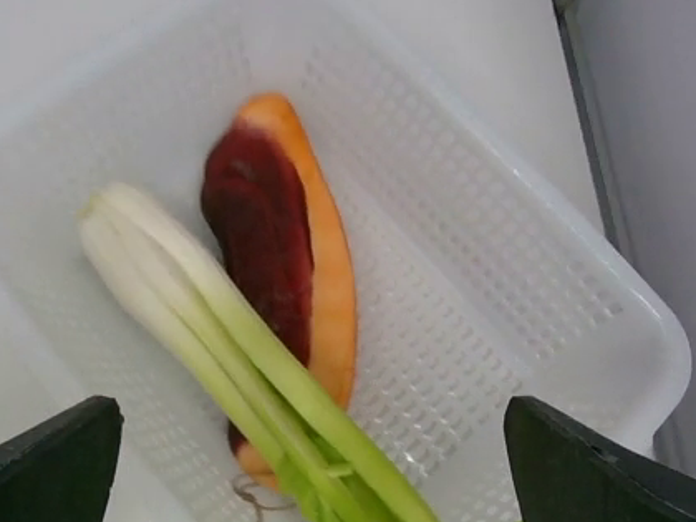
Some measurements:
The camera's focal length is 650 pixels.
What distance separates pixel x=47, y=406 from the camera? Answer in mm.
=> 383 mm or so.
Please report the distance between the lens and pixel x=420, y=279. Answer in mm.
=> Around 446 mm.
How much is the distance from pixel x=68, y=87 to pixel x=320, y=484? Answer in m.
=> Approximately 0.247 m.
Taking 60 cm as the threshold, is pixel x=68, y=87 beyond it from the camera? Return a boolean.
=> false
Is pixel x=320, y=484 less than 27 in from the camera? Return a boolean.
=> true
